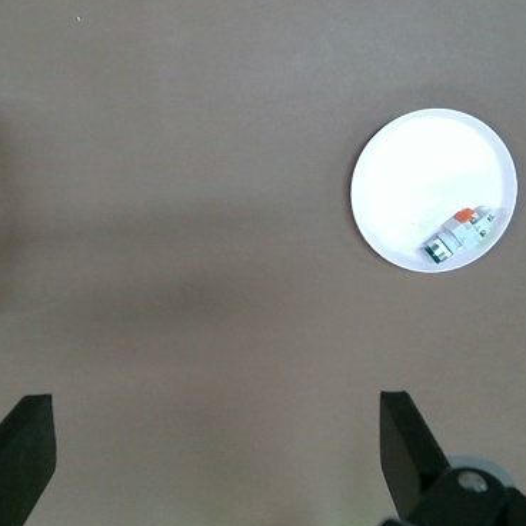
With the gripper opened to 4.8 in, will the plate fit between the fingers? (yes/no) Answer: No.
